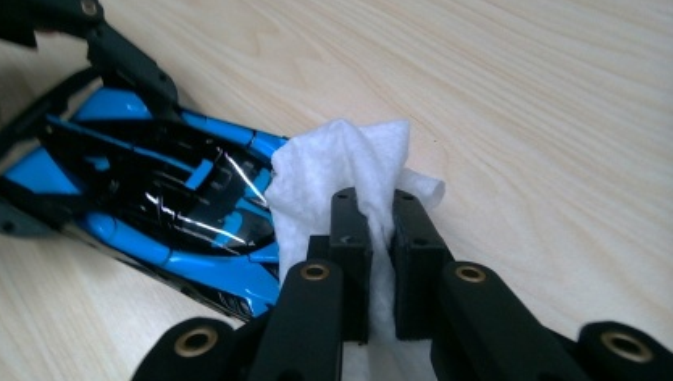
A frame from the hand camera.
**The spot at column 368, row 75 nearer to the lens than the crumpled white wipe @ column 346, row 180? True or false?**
False

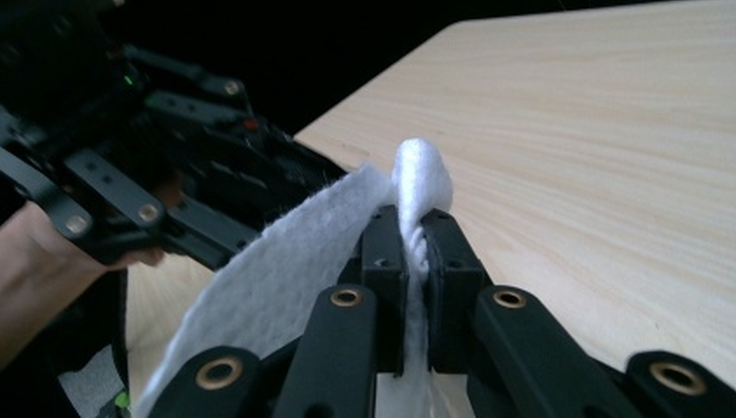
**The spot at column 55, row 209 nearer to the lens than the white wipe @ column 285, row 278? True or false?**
False

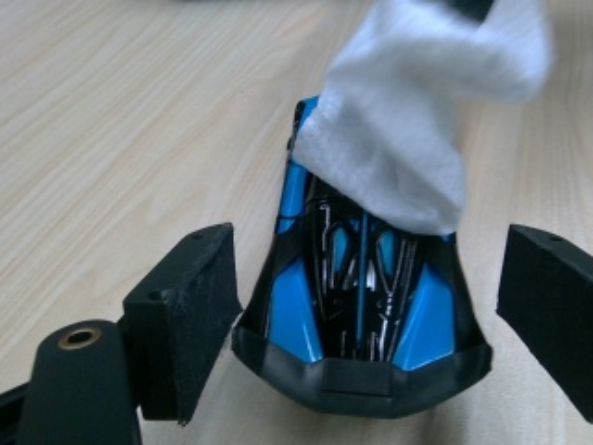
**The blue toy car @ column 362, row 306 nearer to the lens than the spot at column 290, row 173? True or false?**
True

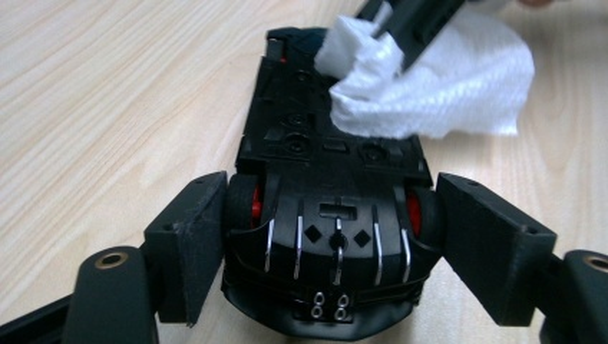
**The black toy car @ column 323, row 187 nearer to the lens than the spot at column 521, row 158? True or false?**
True

